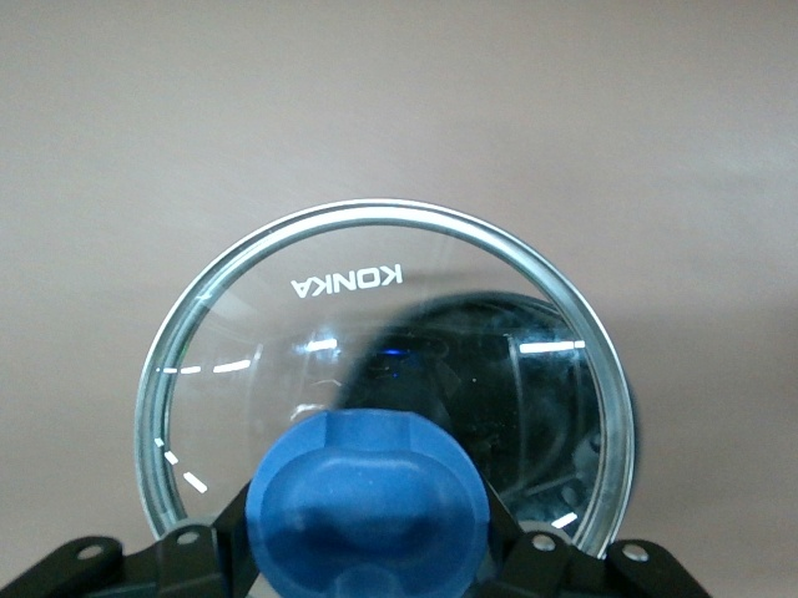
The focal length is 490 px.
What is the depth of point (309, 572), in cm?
12.0
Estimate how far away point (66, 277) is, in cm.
32.3
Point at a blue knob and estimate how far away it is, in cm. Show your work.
Location: (367, 501)
Endpoints: (247, 503), (486, 503)
Apparent size = 486 - 247 = 239 px
Actual size ≈ 6.1 cm
Distance = focal length × actual size / apparent size = 490 × 6.1 / 239 = 12.5 cm
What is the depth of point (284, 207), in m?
0.327
